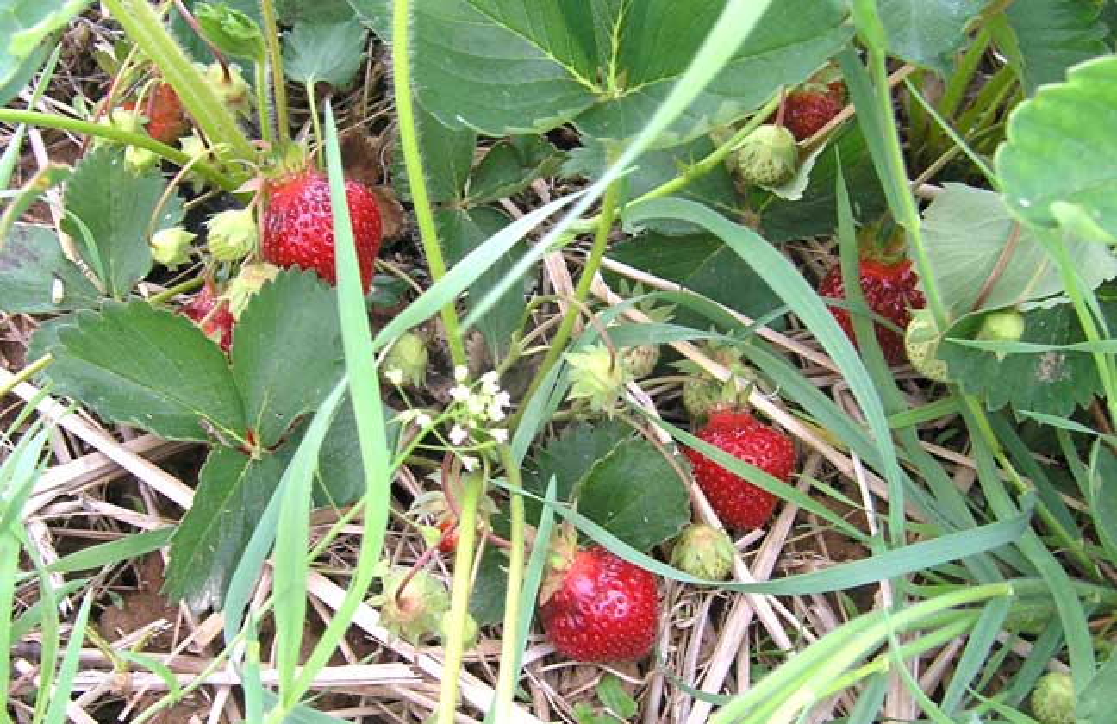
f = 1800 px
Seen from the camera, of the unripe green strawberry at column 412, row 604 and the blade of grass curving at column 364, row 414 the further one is the unripe green strawberry.
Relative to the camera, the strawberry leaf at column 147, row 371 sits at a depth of 18 inches.
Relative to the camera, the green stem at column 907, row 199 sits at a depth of 16 inches.
